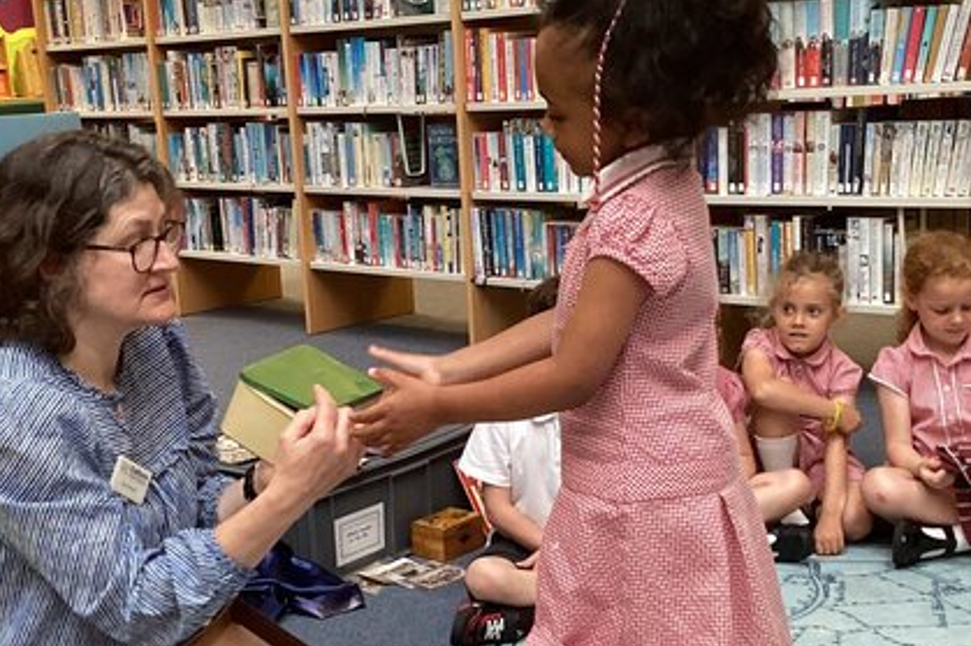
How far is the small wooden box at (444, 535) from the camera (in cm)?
348.8
